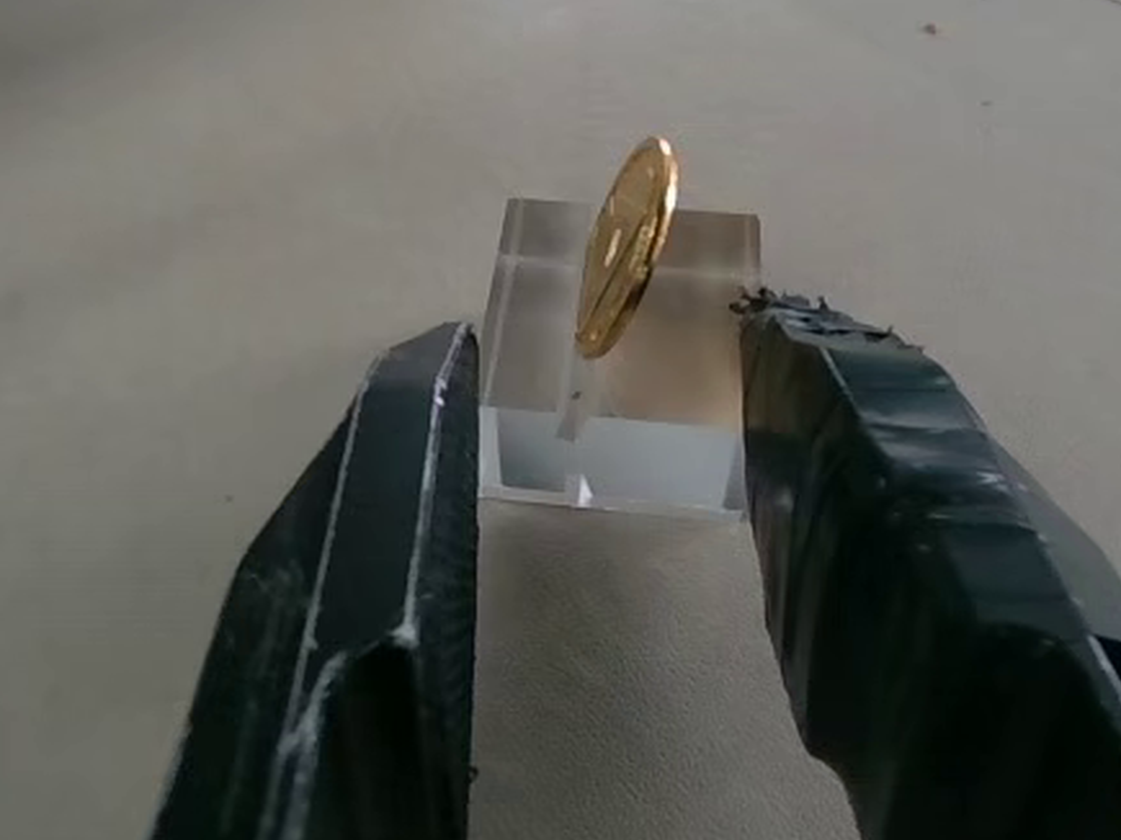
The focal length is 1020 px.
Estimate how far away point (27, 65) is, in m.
0.178
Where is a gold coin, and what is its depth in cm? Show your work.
Location: (630, 230)
Endpoints: (580, 352), (667, 143)
Size in pixels = √((667 − 580)² + (352 − 143)²) = 226 px
True size ≈ 2.4 cm
Depth = focal length × true size ÷ size in pixels = 1020 × 2.4 ÷ 226 = 10.8 cm
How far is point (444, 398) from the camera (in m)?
0.079
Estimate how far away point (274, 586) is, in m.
0.063
